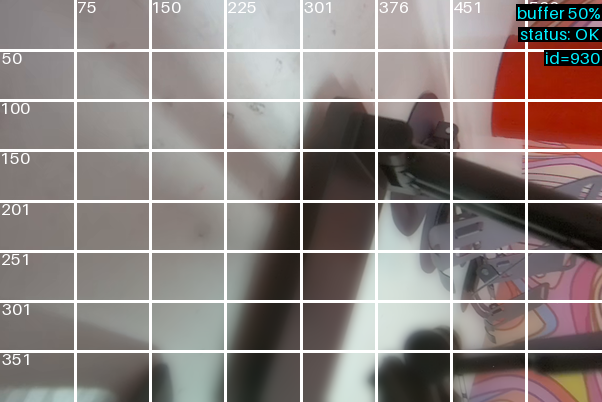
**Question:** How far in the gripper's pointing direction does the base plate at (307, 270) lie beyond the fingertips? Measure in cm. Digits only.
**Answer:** 3.3

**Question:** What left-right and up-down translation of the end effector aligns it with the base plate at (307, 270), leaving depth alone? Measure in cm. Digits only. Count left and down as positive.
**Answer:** -1.5, -1.0

